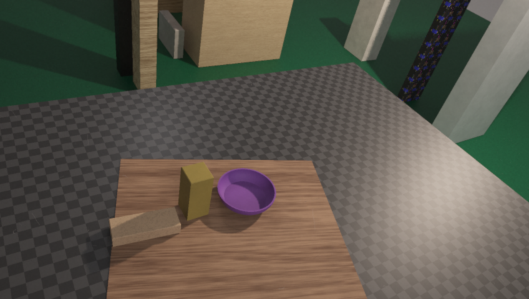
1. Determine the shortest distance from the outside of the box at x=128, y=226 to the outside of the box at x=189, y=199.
1.0 cm.
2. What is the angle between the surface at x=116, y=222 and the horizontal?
0°.
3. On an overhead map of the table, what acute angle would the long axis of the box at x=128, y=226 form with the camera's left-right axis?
23°.
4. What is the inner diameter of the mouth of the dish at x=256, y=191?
7.6 cm.
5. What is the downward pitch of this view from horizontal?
39°.
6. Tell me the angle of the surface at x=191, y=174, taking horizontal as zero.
1°.
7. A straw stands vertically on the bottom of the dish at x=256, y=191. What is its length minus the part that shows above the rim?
1.6 cm.
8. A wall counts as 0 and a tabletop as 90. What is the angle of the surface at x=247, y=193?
90°.
